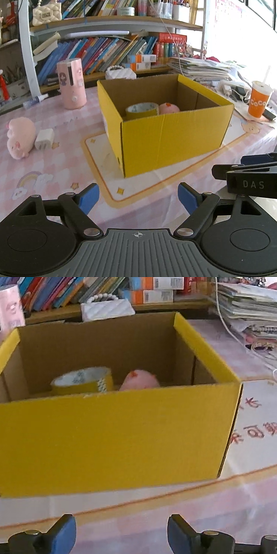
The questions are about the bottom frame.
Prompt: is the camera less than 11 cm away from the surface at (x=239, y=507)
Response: No

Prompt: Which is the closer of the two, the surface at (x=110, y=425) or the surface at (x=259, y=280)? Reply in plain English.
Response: Depth-wise, of the surface at (x=110, y=425) and the surface at (x=259, y=280), the nearer is the surface at (x=110, y=425).

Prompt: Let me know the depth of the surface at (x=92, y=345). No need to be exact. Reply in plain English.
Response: The distance from the camera to the surface at (x=92, y=345) is 40 cm.

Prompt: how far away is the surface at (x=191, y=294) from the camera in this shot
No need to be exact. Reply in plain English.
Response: The z-distance from the camera to the surface at (x=191, y=294) is 78 cm.

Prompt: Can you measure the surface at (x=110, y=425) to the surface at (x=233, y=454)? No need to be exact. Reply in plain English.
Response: Taking depth into account, the surface at (x=110, y=425) and the surface at (x=233, y=454) are 17 cm apart.

